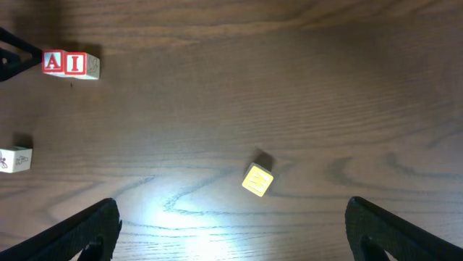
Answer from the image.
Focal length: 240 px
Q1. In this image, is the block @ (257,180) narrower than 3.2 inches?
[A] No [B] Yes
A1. [B] Yes

